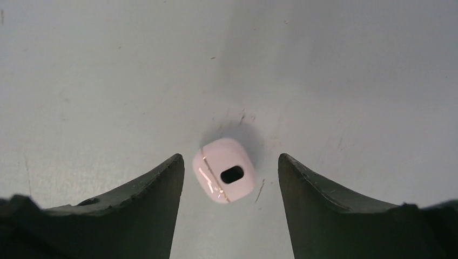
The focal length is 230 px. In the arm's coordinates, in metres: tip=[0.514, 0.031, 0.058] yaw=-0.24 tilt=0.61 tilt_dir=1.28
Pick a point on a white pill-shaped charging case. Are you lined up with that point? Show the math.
White pill-shaped charging case: pixel (223, 167)
Going straight down, the gripper lands at: (228, 140)
Error right in the image ≈ -0.005 m
Error up in the image ≈ -0.019 m
Image right, in the arm's axes = (cos(yaw), sin(yaw)) = (cos(-0.24), sin(-0.24)) = (0.971, -0.238)
Image up, in the arm's axes = (-sin(yaw), cos(yaw)) = (0.238, 0.971)
Move = error right * image right + error up * image up = -0.005 * (0.971, -0.238) + (-0.019) * (0.238, 0.971) = (-0.009, -0.017) m
Target = tip + move = (0.514, 0.031) + (-0.009, -0.017) = (0.505, 0.014) m
Length of the move = sqrt((-0.009)^2 + (-0.017)^2) = 0.019 m
Lined up (within 0.02 m)? 0.019 < 0.02, so yes
